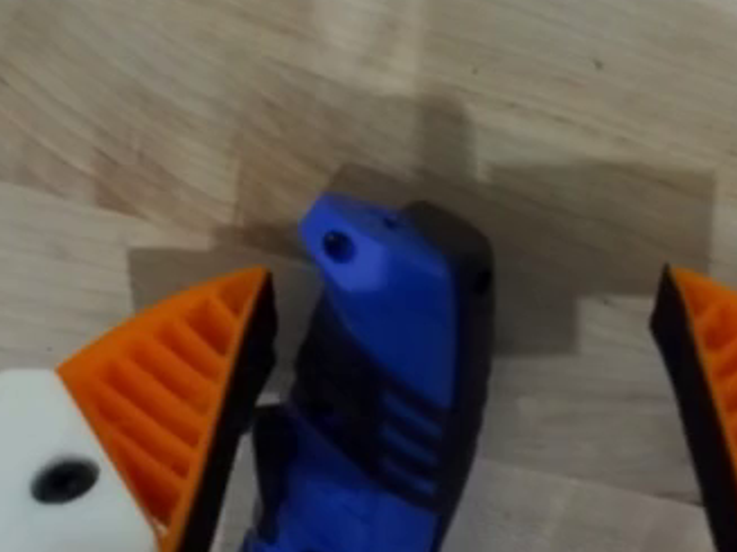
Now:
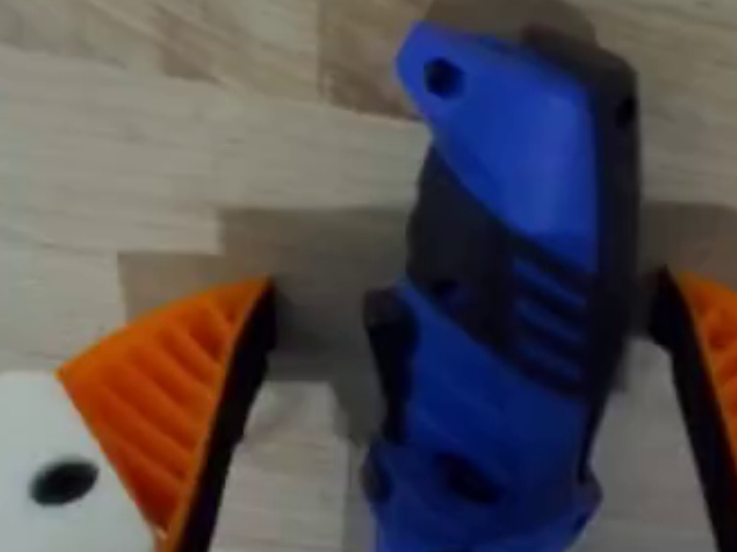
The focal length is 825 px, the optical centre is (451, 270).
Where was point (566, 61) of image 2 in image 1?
[440, 237]
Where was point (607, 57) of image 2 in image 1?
[471, 236]
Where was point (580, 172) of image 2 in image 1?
[444, 327]
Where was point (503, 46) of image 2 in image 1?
[390, 220]
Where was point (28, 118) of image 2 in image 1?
out of view
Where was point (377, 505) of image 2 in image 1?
out of view
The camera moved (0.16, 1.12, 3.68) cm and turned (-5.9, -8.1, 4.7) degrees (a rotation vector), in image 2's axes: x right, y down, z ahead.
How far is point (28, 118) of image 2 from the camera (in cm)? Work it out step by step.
Match in image 1: out of view, so can't triangulate
Estimated depth ≈ 18.7 cm
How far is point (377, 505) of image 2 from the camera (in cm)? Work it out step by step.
Match in image 1: out of view, so can't triangulate
Estimated depth ≈ 21.5 cm
